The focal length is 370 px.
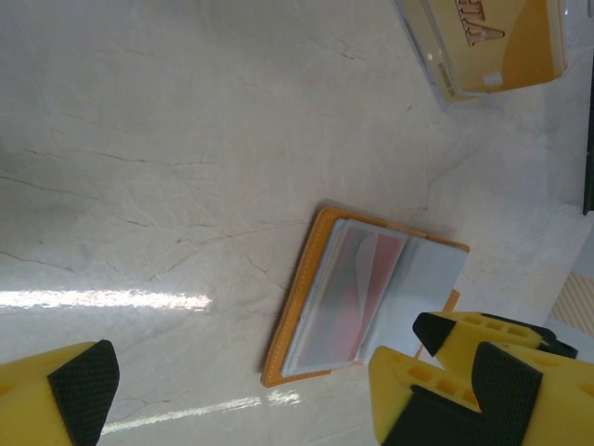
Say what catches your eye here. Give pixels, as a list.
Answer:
- clear plastic box (486, 41)

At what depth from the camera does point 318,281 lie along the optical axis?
0.19 meters

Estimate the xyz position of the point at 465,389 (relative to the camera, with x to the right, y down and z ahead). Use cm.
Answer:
(7.1, 6.8, 14.8)

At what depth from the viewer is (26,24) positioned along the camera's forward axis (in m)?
0.10

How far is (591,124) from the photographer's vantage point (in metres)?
0.39

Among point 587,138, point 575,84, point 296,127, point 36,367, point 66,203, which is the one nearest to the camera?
point 36,367

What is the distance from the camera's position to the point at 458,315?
8.68 inches

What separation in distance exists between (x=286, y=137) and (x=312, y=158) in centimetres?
1.9

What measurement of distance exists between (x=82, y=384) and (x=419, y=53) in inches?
8.08

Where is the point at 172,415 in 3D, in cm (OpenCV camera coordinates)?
(-5.8, 9.3, 17.6)

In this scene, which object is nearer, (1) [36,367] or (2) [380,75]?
(1) [36,367]

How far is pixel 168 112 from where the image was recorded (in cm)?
12.8

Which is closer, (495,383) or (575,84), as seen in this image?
(495,383)

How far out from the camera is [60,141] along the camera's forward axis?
4.38 inches

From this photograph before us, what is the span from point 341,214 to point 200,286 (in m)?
0.08

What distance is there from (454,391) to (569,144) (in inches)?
13.92

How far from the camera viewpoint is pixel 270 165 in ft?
0.53

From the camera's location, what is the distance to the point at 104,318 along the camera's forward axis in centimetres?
13.9
